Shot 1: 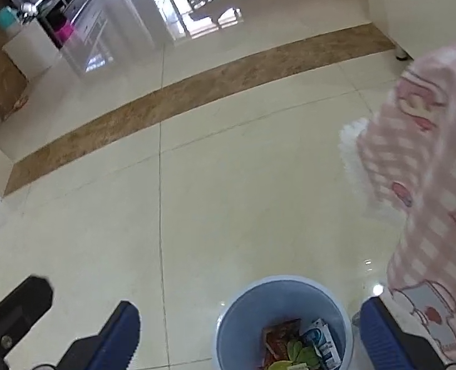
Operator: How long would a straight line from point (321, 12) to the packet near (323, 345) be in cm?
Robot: 156.2
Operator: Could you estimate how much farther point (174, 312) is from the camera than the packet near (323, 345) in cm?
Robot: 23.7
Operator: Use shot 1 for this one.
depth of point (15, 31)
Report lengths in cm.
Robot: 228.0
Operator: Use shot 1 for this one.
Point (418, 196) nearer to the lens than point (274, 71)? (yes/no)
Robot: Yes
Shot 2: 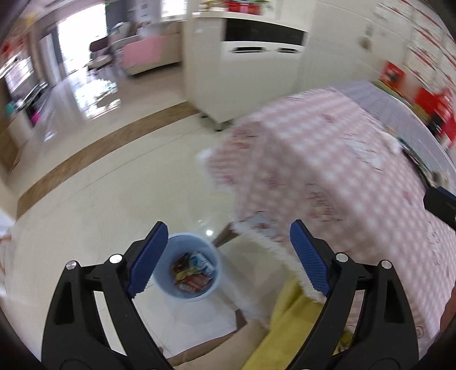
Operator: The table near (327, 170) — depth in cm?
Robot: 16.8
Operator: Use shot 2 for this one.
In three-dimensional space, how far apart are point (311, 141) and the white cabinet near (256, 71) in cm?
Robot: 107.3
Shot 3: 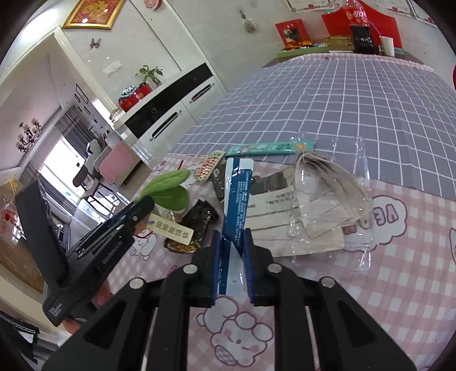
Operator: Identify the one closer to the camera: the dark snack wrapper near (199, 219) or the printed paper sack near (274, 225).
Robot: printed paper sack
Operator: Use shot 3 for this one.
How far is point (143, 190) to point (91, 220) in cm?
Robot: 340.1
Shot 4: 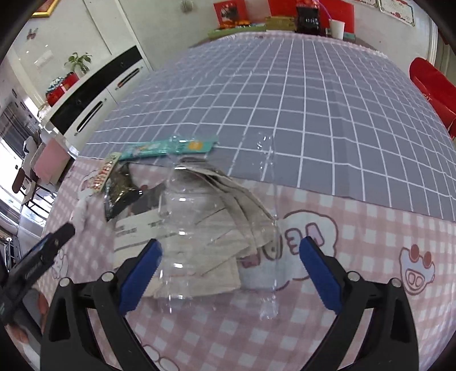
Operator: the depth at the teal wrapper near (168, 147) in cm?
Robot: 19.8
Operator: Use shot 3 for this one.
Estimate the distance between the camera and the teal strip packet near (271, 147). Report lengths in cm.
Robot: 25.2
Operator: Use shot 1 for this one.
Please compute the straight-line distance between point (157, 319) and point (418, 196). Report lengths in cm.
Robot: 82.3
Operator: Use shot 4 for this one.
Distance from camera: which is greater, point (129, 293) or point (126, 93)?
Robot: point (126, 93)
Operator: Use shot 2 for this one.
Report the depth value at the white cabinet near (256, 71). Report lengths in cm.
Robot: 103.4
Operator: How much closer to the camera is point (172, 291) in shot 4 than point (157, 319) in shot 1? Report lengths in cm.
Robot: 75.3
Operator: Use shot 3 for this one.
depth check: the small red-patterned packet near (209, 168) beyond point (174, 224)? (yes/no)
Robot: Yes
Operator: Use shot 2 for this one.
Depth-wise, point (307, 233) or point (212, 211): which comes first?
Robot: point (307, 233)
